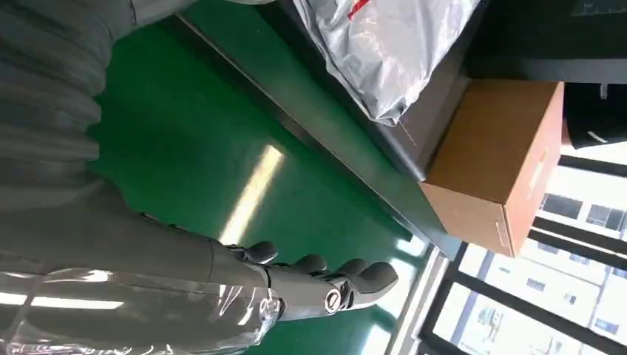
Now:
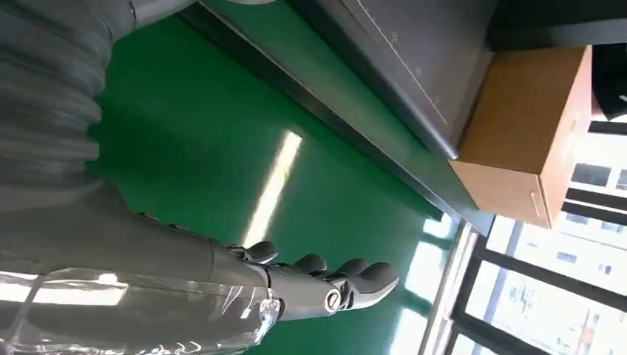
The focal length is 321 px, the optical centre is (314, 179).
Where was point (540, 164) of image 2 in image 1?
[505, 194]
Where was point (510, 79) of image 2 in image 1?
[484, 107]
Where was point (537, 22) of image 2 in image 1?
[512, 54]
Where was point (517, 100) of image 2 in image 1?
[489, 128]
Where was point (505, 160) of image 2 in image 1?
[472, 187]
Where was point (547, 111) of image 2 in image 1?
[516, 142]
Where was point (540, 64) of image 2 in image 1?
[513, 96]
